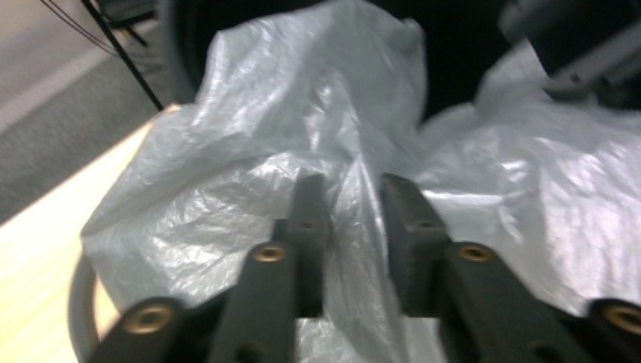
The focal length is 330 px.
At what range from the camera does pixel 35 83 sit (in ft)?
4.51

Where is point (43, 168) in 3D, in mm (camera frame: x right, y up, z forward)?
(-1032, 48, 1207)

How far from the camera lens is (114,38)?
1.00 meters

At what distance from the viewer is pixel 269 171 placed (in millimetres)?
111

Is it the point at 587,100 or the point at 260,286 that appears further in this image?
the point at 587,100

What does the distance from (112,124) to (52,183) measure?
295 millimetres

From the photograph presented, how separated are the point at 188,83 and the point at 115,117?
1.39 meters

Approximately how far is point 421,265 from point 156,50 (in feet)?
5.34

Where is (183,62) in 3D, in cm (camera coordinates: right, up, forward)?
(-6.1, 5.3, 14.5)

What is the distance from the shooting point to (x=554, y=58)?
0.17 meters

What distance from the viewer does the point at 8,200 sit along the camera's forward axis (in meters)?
1.16

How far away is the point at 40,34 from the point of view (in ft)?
4.79

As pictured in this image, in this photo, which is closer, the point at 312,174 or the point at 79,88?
the point at 312,174

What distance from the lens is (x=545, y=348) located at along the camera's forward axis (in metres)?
0.05

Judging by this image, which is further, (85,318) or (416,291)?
(85,318)

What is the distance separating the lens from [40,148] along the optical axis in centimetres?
124.3

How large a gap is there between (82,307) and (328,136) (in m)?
0.39
